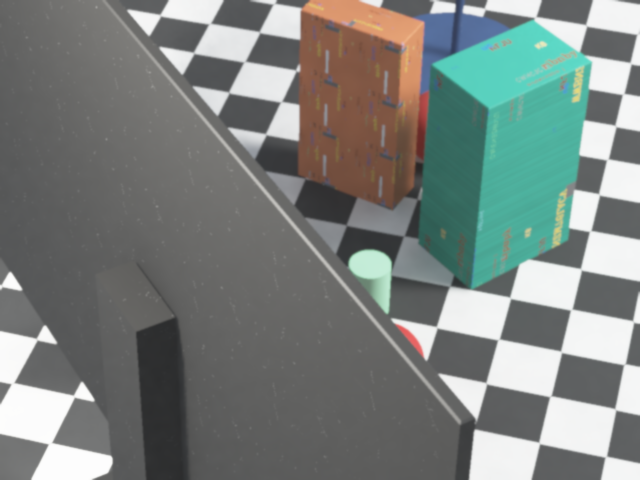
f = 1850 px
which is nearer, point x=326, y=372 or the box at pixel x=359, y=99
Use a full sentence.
Looking at point x=326, y=372 and the box at pixel x=359, y=99, what sits nearer the lens is point x=326, y=372.
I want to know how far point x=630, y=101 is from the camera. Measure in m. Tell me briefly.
The scene depth at point x=630, y=101 is 1.69 m.
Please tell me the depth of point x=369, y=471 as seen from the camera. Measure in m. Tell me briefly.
Point x=369, y=471 is at a depth of 0.88 m.
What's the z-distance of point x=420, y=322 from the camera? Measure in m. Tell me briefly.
Point x=420, y=322 is at a depth of 1.46 m.
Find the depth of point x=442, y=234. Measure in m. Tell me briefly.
Along the camera's viewing axis, point x=442, y=234 is 1.49 m out.
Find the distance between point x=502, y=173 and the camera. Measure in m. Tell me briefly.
From the lens, point x=502, y=173 is about 1.43 m away.
